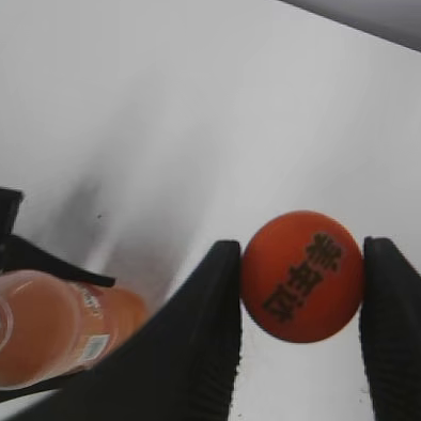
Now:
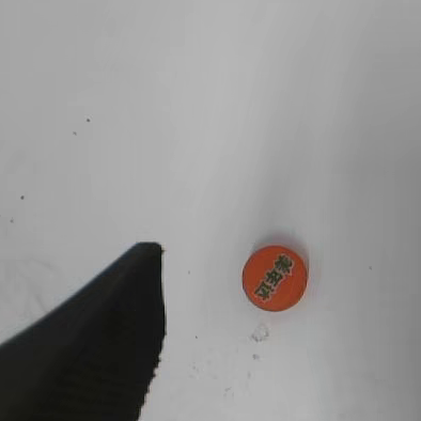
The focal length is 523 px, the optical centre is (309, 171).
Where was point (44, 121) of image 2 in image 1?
hidden
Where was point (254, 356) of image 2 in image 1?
[362, 401]
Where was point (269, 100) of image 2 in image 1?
hidden
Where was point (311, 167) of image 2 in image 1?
hidden
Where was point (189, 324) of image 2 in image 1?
[332, 374]
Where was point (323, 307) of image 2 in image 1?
hidden
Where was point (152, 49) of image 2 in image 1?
[343, 219]
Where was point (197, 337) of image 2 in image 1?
[335, 382]
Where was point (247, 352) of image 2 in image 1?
[359, 398]
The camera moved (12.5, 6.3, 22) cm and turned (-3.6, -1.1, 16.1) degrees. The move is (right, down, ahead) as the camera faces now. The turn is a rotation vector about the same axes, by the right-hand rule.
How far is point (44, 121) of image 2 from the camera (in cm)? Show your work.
Match in image 1: hidden, so can't triangulate
Estimated depth ≈ 25.6 cm
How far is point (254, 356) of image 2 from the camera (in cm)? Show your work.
Match in image 1: (362, 401)
Lens distortion: small
With the camera's turn undone = (362, 401) rotated by (3.6, 1.1, -16.1) degrees = (427, 340)
Disparity in x = 427 - 254 = 173 px
Pixels from centre = 427 - 309 = 118 px
Depth = (focal length × move right - pixels from centre × move ahead) / disparity = (523 × 12.5 - 118 × 22) / 173 = (6537.5 - 2596) / 173 = 3941.5 / 173 = 22.8 cm
